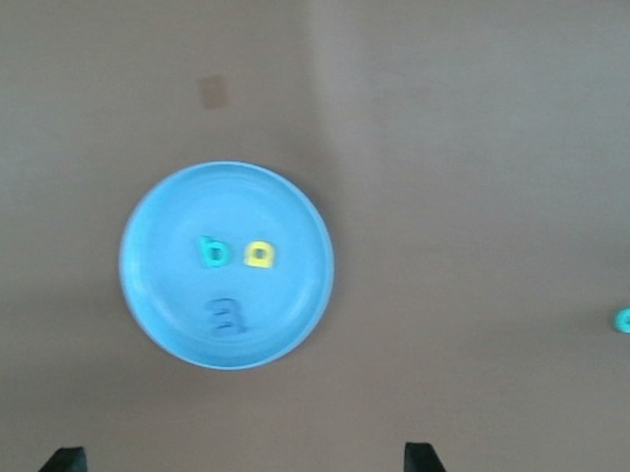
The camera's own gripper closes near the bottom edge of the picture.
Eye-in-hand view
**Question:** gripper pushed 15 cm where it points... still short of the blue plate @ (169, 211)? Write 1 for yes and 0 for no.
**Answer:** 1

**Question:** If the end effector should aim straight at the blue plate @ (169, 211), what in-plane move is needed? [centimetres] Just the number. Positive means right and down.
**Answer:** [-9.7, -7.1]

